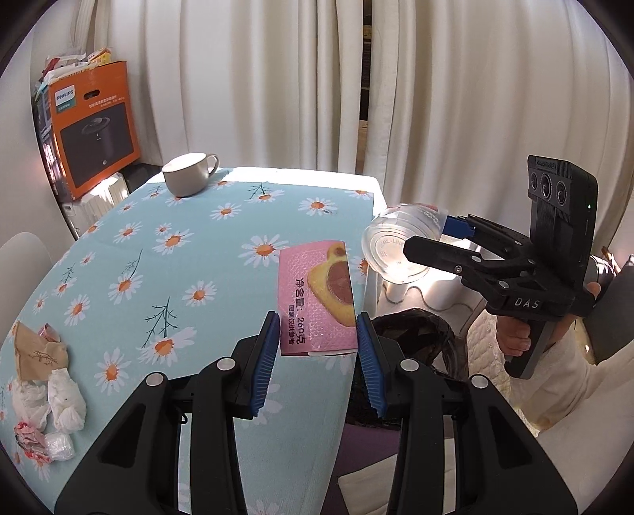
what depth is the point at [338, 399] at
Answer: around 17.6 centimeters
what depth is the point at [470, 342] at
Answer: around 76.2 centimeters
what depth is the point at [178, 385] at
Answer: around 6.8 centimeters
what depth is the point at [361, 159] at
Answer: around 83.4 centimeters
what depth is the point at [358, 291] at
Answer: around 26.5 centimeters
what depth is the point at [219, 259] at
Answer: around 30.3 centimeters
